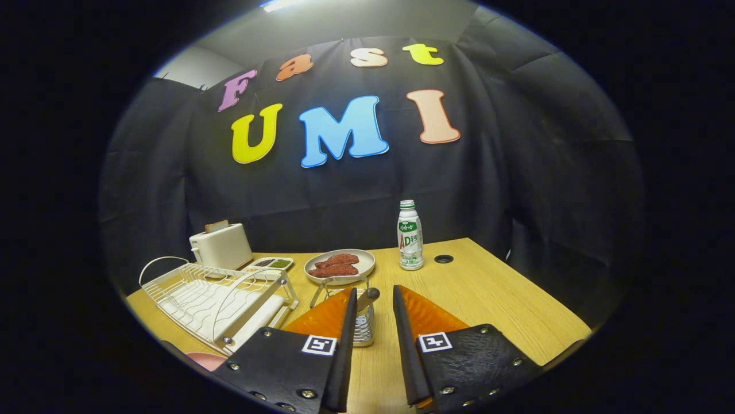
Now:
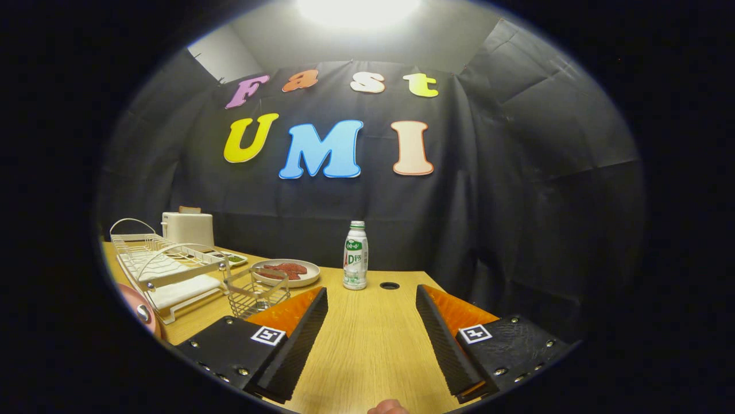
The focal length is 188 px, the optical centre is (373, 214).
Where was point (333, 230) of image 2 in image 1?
[373, 210]
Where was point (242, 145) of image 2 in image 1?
[251, 143]
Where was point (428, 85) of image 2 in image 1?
[431, 54]
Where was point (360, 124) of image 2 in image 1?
[376, 99]
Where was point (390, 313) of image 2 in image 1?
[457, 288]
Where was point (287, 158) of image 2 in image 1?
[306, 146]
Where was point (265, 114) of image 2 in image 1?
[267, 107]
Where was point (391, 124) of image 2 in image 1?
[407, 95]
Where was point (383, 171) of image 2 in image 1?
[411, 142]
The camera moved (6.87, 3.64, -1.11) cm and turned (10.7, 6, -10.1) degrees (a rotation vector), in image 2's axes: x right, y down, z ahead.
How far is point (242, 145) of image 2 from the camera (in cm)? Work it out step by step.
Match in image 1: (251, 143)
Lens distortion: too large to triangulate
Depth ~ 68.7 cm
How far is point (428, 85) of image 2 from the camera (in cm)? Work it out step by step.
Match in image 1: (431, 54)
Lens distortion: too large to triangulate
Depth ~ 72.8 cm
